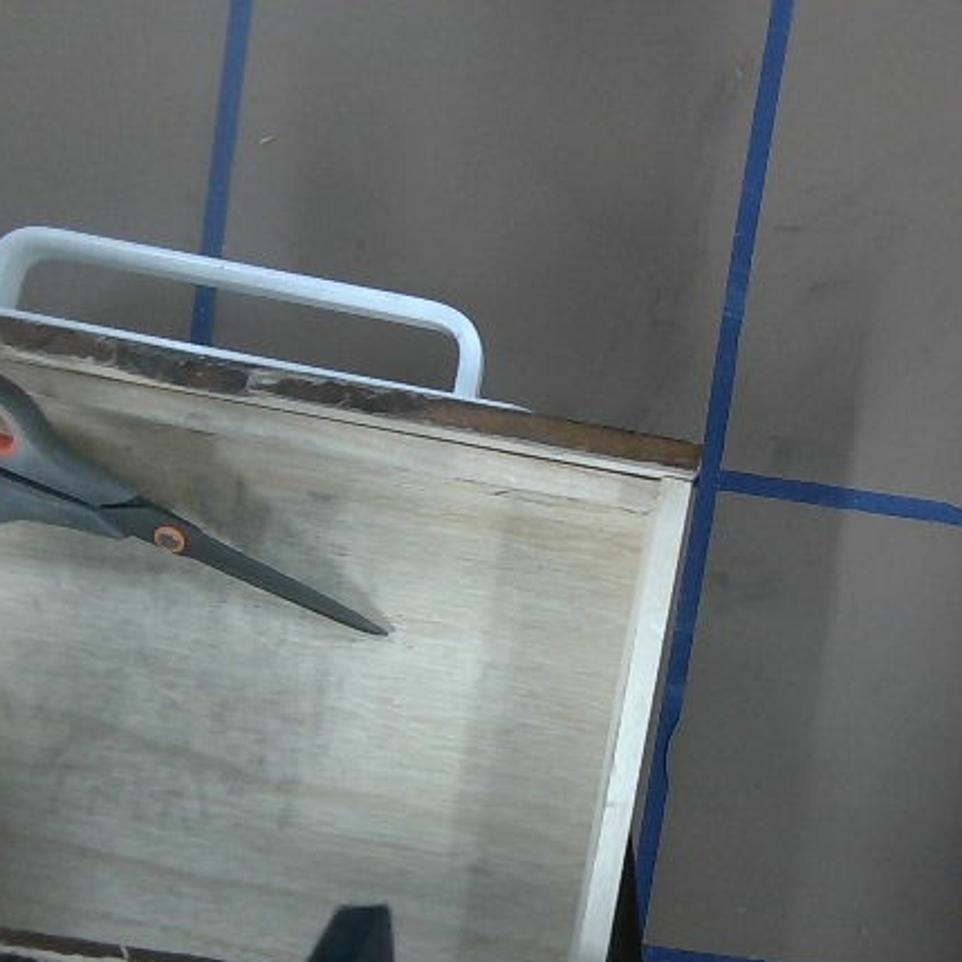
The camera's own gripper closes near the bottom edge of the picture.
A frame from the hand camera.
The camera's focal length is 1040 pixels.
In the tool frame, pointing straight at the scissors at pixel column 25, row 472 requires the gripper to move up.
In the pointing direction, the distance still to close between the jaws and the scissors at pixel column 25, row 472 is 18.7 centimetres.
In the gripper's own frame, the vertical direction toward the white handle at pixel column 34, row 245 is up.
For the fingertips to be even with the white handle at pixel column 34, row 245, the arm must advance 19.8 centimetres.
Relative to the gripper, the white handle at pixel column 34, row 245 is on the left.
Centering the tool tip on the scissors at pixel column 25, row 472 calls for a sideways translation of 21.0 centimetres to the left.
